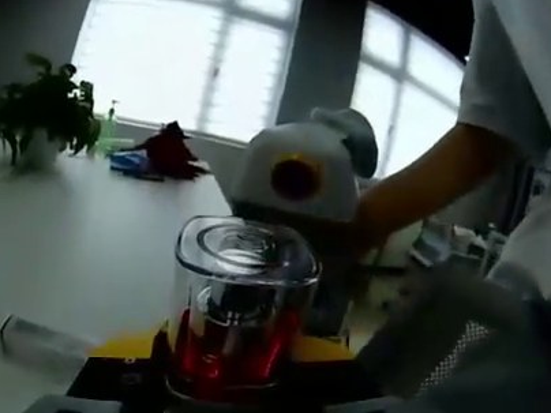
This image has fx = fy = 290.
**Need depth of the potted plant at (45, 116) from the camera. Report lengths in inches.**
Its depth is about 22.4 inches.

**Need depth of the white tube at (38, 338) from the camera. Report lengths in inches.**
Its depth is about 5.7 inches.

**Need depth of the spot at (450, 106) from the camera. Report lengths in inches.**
Its depth is about 116.8 inches.

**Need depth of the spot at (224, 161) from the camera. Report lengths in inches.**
Its depth is about 89.1 inches.

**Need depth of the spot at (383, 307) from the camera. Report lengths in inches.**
Its depth is about 86.7 inches.

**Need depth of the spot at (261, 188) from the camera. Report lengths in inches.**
Its depth is about 6.4 inches.

